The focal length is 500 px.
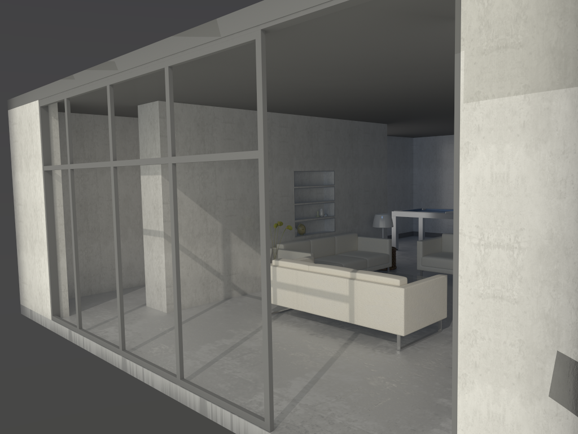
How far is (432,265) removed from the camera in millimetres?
7346

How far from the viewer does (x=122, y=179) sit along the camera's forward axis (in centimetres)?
726

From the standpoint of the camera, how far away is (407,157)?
12.6 meters

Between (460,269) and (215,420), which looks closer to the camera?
(460,269)

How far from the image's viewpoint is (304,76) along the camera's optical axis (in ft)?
14.9

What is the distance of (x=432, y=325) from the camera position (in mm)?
5316

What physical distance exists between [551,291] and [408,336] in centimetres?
319

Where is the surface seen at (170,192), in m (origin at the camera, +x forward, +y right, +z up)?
(3.79, -0.90, 0.18)

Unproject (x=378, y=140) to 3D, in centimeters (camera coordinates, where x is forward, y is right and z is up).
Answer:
(888, 159, 135)

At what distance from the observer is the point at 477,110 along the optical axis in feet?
6.76

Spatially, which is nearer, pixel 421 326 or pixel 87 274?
pixel 421 326

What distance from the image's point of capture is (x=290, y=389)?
3795mm

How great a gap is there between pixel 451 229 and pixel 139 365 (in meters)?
9.48

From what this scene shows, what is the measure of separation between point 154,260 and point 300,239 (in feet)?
7.65

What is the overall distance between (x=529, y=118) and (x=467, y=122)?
249 millimetres

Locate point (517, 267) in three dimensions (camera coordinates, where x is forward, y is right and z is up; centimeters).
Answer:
(199, 91, -20)

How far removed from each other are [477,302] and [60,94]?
4639 millimetres

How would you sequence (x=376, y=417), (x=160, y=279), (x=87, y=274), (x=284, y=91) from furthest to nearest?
(x=87, y=274) > (x=160, y=279) > (x=284, y=91) > (x=376, y=417)

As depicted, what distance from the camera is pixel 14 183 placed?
6376mm

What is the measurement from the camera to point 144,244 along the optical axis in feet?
20.5

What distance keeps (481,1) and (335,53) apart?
5.75 ft

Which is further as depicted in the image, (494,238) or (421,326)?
(421,326)

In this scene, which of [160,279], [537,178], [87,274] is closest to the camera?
[537,178]
